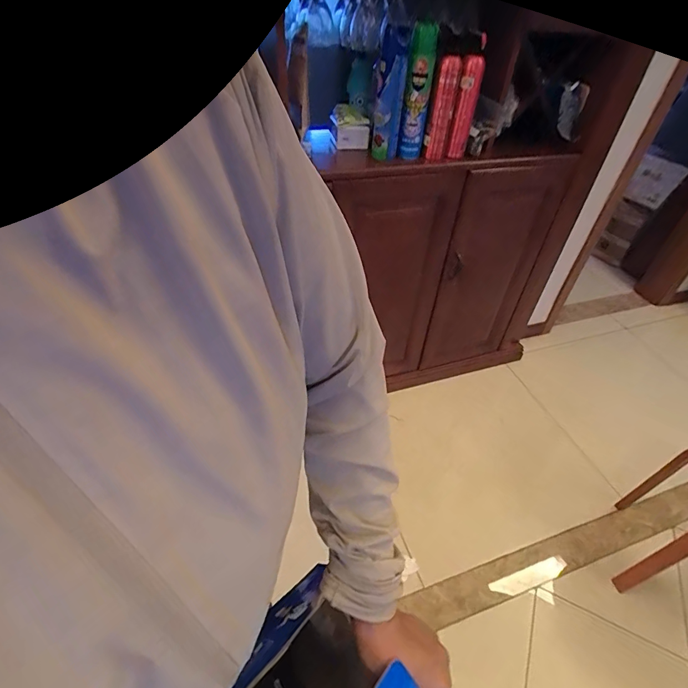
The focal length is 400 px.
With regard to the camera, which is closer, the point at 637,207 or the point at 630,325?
the point at 630,325

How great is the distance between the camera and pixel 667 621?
1.13 meters

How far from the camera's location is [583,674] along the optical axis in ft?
3.55

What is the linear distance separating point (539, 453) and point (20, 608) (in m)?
1.74

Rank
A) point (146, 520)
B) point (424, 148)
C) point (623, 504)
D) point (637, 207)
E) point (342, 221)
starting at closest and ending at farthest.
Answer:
point (146, 520)
point (342, 221)
point (424, 148)
point (623, 504)
point (637, 207)

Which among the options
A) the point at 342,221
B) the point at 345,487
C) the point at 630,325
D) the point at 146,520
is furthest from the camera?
the point at 630,325

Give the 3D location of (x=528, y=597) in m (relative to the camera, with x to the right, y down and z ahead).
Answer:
(0.536, 0.737, 1.150)

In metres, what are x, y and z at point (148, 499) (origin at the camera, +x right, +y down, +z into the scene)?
(-0.079, 0.062, 0.159)

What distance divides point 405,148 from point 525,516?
1.28 metres

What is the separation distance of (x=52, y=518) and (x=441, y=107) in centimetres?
107.3

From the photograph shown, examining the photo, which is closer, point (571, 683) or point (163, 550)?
point (163, 550)

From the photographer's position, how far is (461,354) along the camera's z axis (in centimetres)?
184.5

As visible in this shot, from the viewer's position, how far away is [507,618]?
3.599 ft

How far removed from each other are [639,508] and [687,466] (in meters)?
0.29

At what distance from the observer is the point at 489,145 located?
106.7 centimetres

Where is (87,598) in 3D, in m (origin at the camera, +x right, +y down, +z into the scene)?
(-0.094, 0.093, 0.145)

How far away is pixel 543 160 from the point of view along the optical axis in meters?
1.22

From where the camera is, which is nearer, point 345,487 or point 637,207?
point 345,487

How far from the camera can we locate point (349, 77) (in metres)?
1.01

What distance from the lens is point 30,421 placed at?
0.434ft

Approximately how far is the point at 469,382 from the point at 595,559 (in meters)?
0.77

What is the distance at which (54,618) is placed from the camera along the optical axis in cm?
13.8

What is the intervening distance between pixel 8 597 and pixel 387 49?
1036mm
